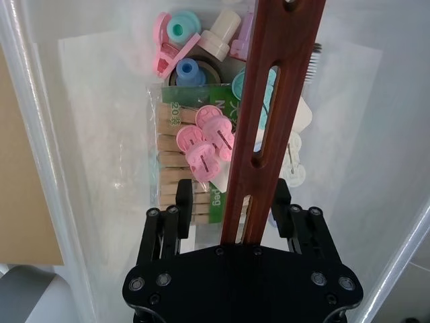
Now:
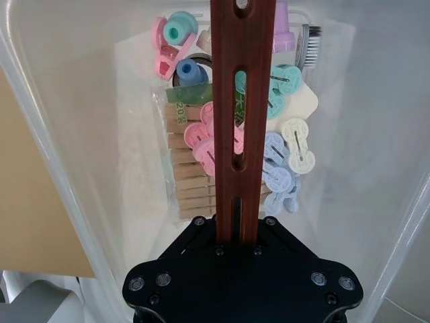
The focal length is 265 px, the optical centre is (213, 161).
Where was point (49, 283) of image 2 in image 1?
[32, 268]
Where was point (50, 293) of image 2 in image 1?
[33, 278]
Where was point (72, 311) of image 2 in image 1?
[60, 295]
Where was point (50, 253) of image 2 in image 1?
[19, 245]
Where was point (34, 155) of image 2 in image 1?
out of view
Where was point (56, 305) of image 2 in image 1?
[41, 291]
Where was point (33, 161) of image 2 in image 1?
out of view
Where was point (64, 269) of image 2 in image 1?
[40, 260]
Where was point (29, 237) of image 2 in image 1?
out of view
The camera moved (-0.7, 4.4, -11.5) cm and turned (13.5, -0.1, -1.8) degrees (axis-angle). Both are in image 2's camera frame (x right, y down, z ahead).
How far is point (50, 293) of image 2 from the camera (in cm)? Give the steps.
In image 1: (33, 278)
Lens distortion: small
Without the rotation = (33, 278) rotated by (-13.5, 0.1, 1.8) degrees = (2, 356)
Disparity in y = 356 - 293 = 63 px
Pixels from centre = 356 - 161 = 195 px
Depth = (focal length · move down - pixels from centre · move ahead) / disparity = (265 · 4.4 - 195 · (-11.5)) / 63 = (1166 - (-2242.5)) / 63 = 3408.5 / 63 = 54.1 cm
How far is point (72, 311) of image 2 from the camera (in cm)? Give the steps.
In image 1: (60, 295)
Lens distortion: small
Without the rotation = (60, 295) rotated by (-13.5, 0.1, 1.8) degrees = (29, 380)
Disparity in y = 380 - 311 = 69 px
Pixels from centre = 380 - 161 = 219 px
Depth = (focal length · move down - pixels from centre · move ahead) / disparity = (265 · 4.4 - 219 · (-11.5)) / 69 = (1166 - (-2518.5)) / 69 = 3684.5 / 69 = 53.4 cm
